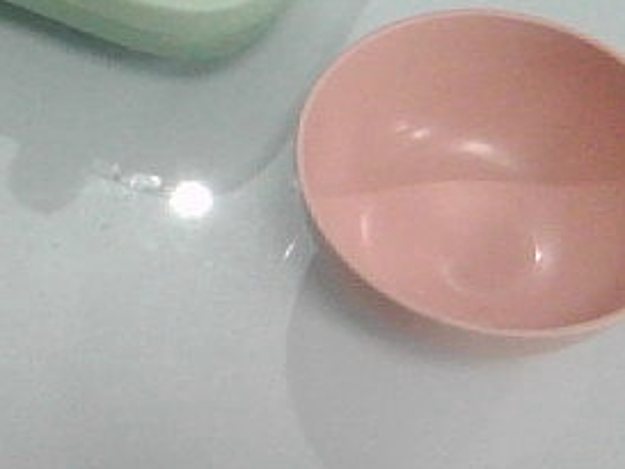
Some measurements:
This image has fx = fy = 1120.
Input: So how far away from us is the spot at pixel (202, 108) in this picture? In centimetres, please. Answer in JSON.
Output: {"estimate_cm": 46.4}
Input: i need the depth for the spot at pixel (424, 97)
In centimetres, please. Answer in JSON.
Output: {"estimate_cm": 44.7}
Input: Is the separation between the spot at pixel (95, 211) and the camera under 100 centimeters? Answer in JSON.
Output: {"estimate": true}
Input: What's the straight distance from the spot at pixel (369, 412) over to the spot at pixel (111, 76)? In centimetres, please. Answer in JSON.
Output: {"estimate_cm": 17.9}
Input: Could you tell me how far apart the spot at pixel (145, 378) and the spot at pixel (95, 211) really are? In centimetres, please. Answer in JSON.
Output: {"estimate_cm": 7.4}
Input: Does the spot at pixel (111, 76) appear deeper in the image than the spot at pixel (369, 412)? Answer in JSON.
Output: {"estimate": true}
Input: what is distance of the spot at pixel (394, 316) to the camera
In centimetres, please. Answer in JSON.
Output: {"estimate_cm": 37.4}
